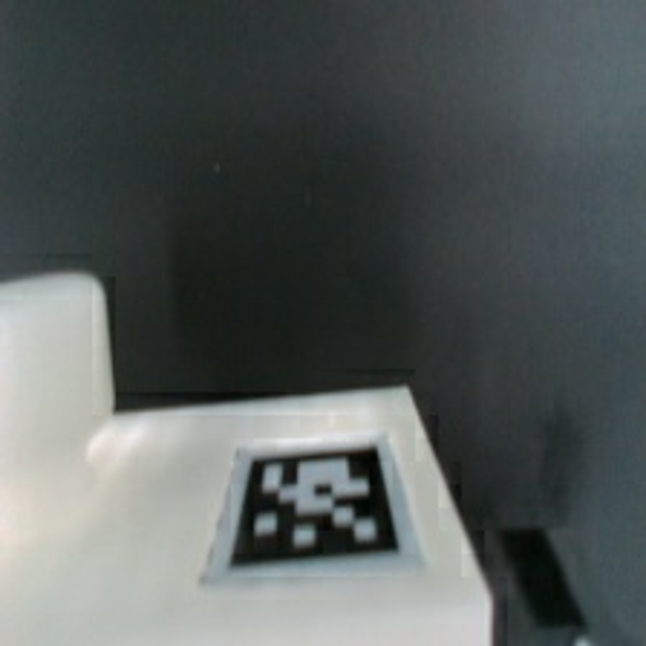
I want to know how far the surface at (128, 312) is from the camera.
Looks like 8.5 centimetres.
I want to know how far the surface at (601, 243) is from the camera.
Looks like 8.5 centimetres.
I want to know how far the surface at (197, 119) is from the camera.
Looks like 8.1 centimetres.
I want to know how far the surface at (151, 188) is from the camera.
Looks like 8.3 centimetres.
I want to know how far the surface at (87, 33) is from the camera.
Looks like 8.0 centimetres.
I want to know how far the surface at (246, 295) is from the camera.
Looks like 8.5 centimetres.
